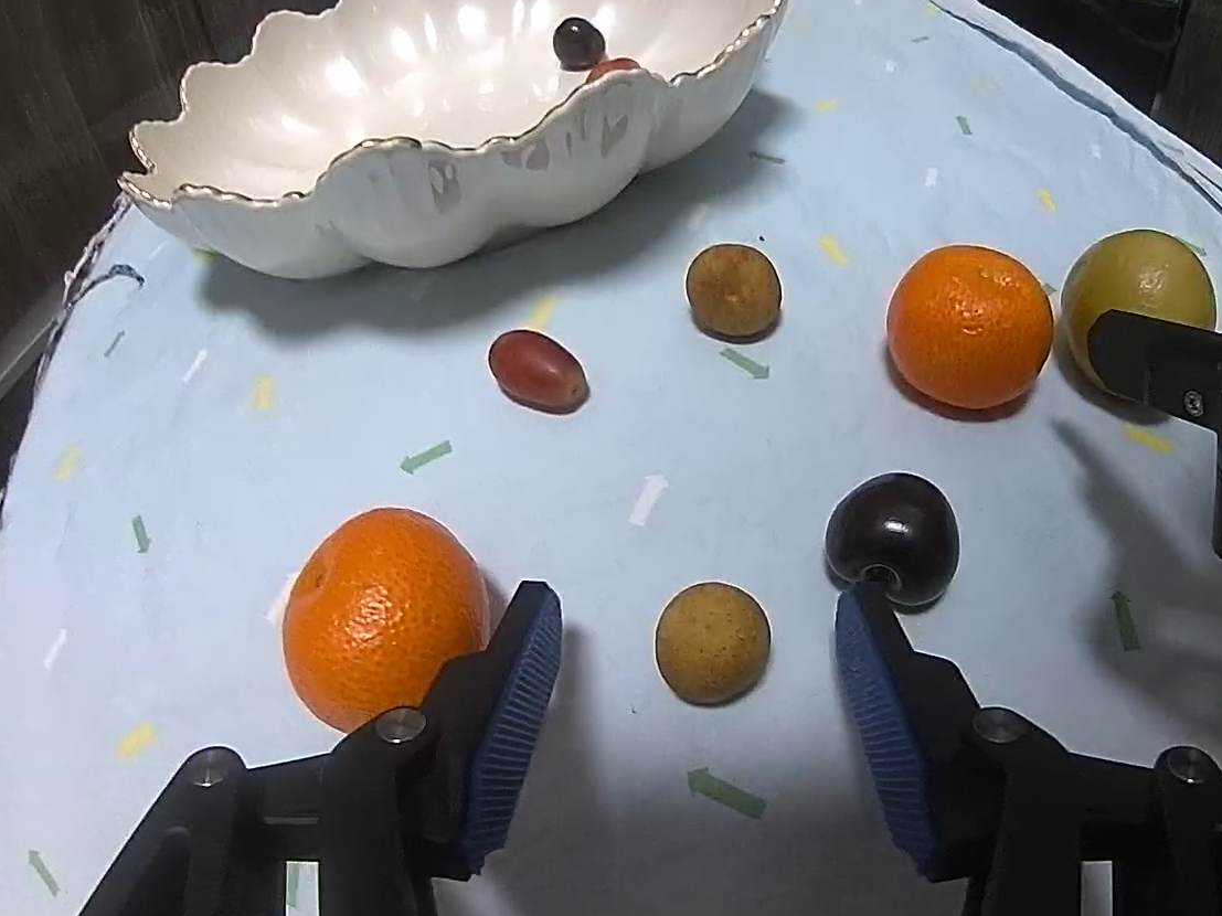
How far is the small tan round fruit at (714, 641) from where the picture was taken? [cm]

12.0 cm

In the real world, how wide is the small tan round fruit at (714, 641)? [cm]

2.2 cm

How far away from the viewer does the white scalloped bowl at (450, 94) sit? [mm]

307 mm

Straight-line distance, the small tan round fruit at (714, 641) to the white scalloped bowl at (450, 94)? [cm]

31.1 cm

